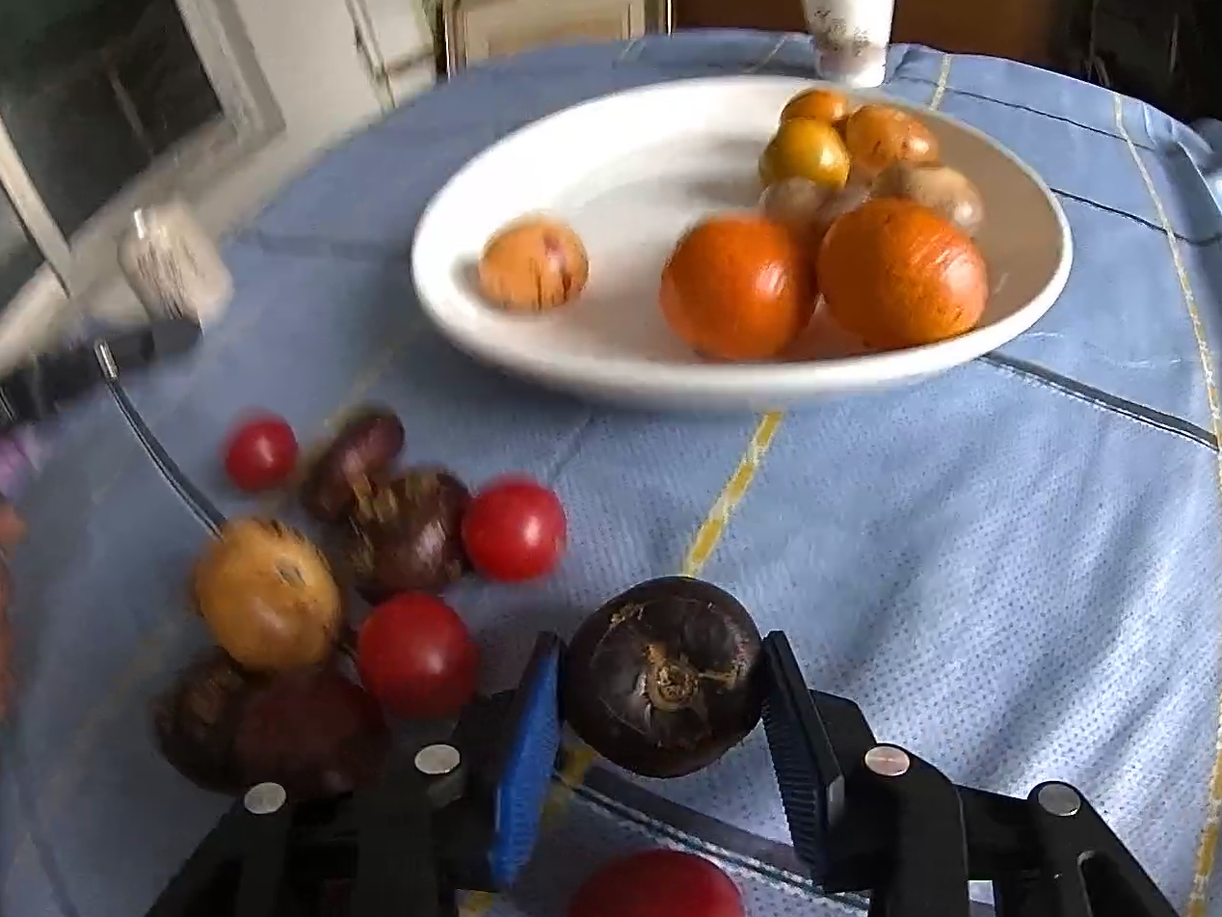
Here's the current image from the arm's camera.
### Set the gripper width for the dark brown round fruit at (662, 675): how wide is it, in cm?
around 4.0 centimetres

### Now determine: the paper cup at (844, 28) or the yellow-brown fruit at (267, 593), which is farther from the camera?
the paper cup

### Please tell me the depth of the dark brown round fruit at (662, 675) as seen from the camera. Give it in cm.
around 10.6 centimetres

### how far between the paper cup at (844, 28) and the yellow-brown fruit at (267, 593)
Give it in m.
around 0.468 metres

